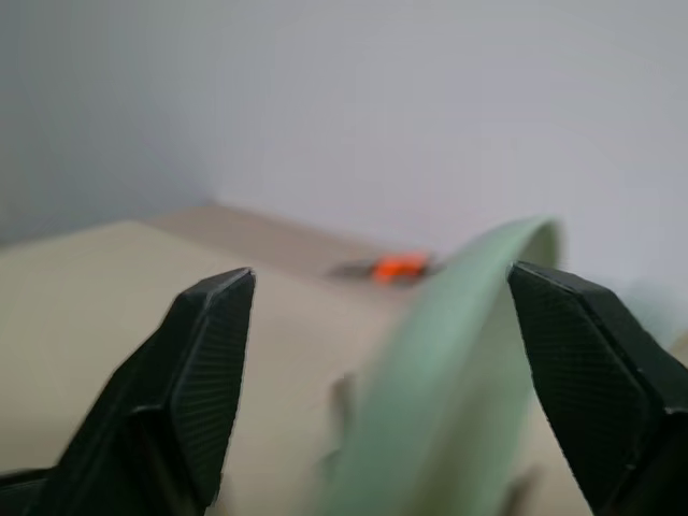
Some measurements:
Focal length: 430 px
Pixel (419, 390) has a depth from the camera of 9 centimetres.
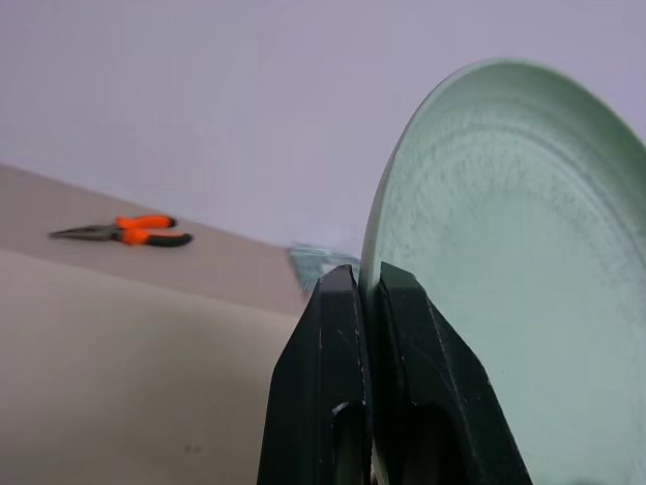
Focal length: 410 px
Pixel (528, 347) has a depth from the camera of 14 centimetres.
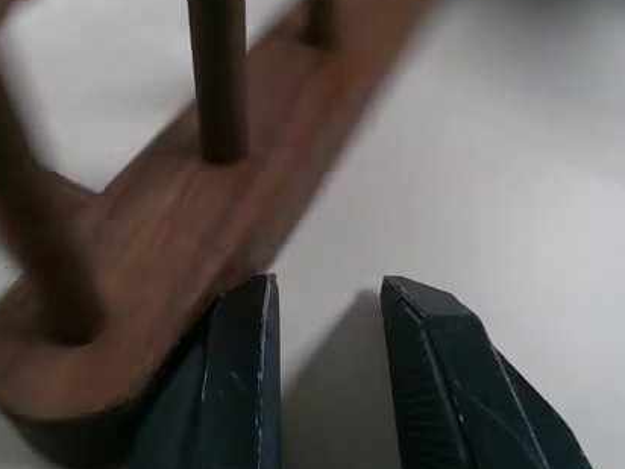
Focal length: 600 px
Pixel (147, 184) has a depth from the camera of 10 centimetres.
